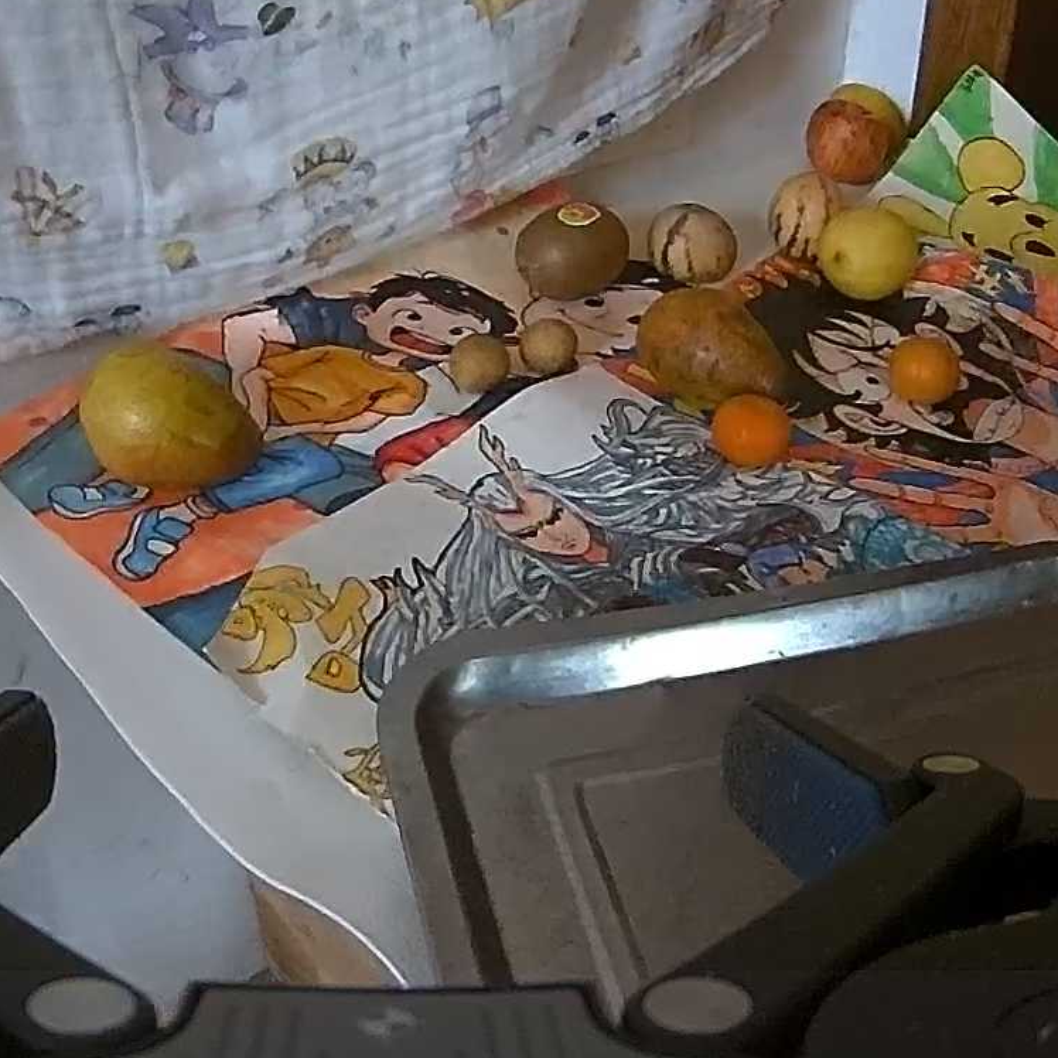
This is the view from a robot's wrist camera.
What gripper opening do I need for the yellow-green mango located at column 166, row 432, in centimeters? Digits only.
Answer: 6.7
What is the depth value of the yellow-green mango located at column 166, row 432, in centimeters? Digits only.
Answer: 39.0
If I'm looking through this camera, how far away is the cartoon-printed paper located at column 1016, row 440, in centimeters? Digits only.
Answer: 44.4
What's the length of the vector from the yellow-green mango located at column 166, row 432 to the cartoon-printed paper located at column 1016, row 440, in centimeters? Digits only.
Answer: 39.2
